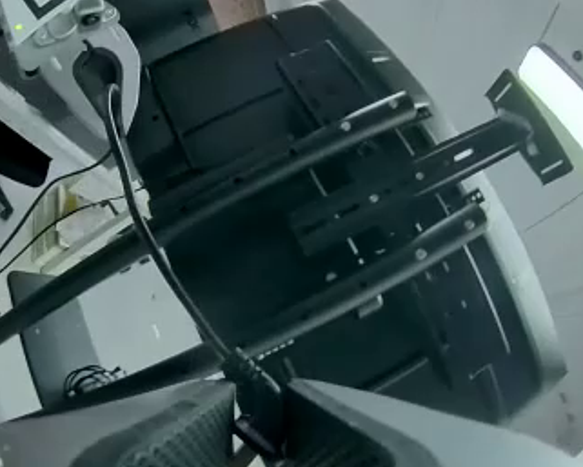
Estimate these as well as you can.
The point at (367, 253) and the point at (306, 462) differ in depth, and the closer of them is the point at (306, 462).
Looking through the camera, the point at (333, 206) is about 438 mm away.
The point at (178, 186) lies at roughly 491 mm from the camera.
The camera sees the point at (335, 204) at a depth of 439 mm.
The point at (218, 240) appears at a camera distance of 461 mm.
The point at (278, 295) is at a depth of 445 mm.
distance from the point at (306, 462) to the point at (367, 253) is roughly 386 mm
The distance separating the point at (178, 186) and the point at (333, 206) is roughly 289 mm.
